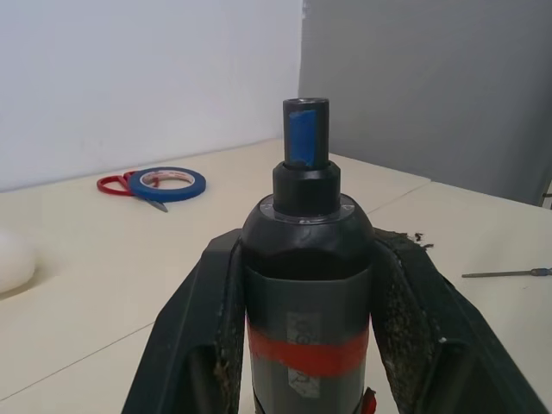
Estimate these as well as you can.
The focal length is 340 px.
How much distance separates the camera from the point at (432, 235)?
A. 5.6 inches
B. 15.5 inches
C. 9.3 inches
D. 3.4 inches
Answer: B. 15.5 inches
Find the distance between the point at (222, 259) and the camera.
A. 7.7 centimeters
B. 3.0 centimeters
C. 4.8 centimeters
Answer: A. 7.7 centimeters
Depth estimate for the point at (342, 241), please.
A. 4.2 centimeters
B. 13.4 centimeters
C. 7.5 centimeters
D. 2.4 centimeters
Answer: C. 7.5 centimeters
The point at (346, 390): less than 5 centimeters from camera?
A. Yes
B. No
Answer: B. No
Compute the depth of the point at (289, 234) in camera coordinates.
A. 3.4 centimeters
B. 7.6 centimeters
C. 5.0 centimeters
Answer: B. 7.6 centimeters
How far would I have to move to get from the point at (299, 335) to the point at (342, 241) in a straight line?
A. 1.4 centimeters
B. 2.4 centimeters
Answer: B. 2.4 centimeters
